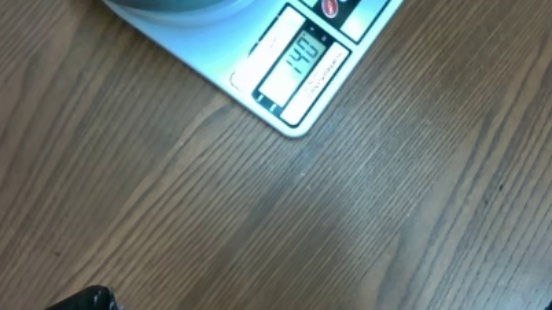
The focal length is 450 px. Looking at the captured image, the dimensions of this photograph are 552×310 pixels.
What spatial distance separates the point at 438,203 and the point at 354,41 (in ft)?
0.423

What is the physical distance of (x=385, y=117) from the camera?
12.38 inches

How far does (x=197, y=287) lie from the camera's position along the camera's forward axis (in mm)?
316

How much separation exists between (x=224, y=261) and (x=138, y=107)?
4.87 inches

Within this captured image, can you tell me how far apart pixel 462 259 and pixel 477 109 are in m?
0.110

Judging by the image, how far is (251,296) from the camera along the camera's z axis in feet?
1.025

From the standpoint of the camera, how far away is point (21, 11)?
341mm

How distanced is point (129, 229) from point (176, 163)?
5.5 cm

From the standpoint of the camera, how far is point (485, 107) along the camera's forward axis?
309 millimetres

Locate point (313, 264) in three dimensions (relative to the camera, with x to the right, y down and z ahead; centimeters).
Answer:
(2.7, 7.6, 31.1)

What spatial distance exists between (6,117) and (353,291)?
27.0cm

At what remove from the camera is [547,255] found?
298 mm

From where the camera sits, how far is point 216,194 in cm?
32.0

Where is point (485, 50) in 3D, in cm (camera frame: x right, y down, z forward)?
(15.5, -7.8, 31.3)

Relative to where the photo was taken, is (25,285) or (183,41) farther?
(25,285)

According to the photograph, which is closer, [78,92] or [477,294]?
[477,294]

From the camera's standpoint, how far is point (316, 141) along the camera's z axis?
31.7cm

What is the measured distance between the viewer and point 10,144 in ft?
1.095

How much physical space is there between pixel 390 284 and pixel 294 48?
6.96 inches

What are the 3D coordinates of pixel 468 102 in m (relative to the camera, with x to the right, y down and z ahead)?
(0.141, -0.039, 0.311)
